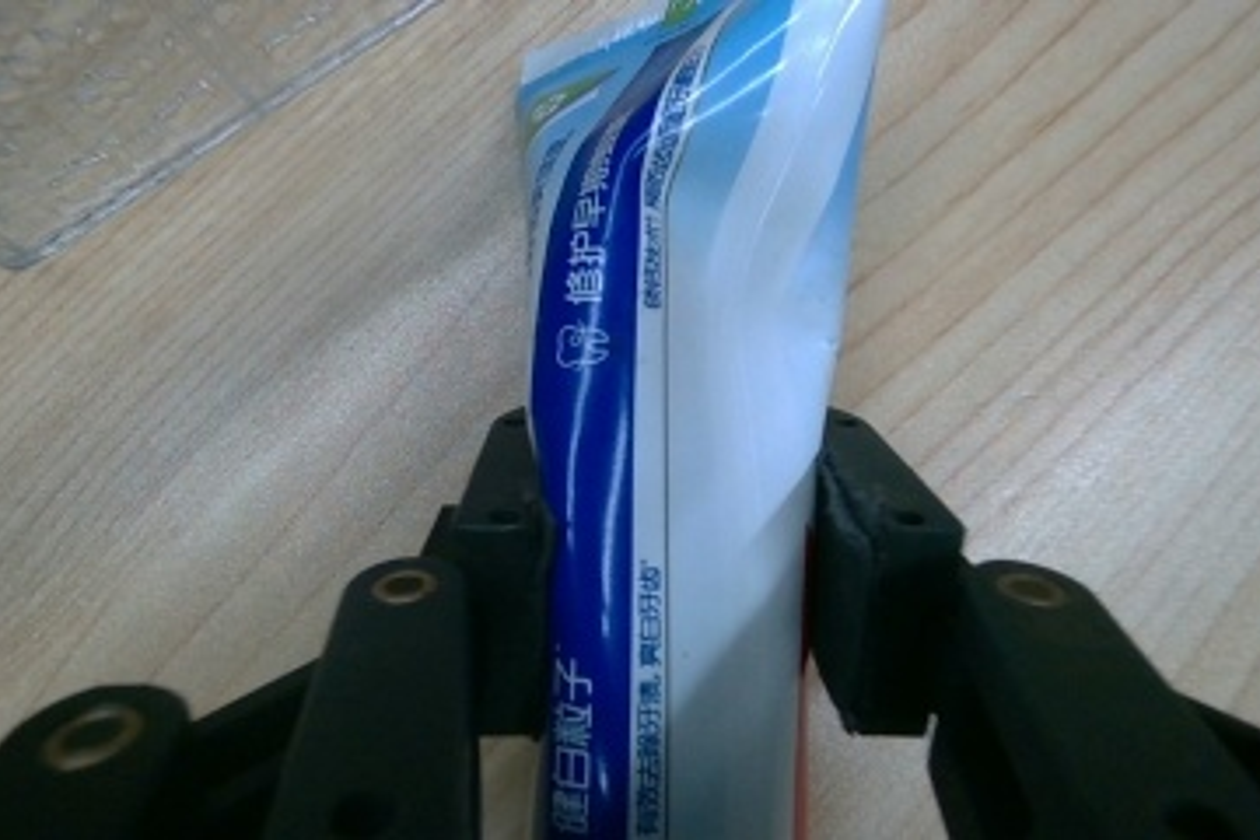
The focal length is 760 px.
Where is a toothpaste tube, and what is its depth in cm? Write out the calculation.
Position in the image: (694, 110)
Edges: (533, 414), (820, 420)
Size in pixels = sqrt((820 - 533)^2 + (420 - 414)^2) = 287 px
Actual size ≈ 3.0 cm
Distance from the camera = focal length * actual size / size in pixels = 760 * 3.0 / 287 = 7.9 cm
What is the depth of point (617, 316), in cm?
7.5
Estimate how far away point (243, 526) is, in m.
0.114
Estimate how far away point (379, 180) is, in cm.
12.1
